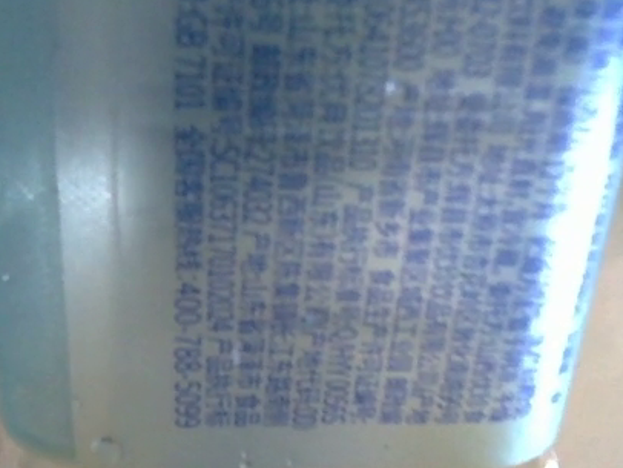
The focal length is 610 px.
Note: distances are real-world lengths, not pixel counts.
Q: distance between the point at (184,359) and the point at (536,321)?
Close to 3.7 cm.

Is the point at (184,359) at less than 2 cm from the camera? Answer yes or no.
no

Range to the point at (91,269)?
5.8 cm, roughly.

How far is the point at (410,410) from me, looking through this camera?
6.6 cm.

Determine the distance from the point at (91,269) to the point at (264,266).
The distance is about 1.7 cm.

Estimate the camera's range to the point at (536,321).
I'd estimate 6.6 cm.

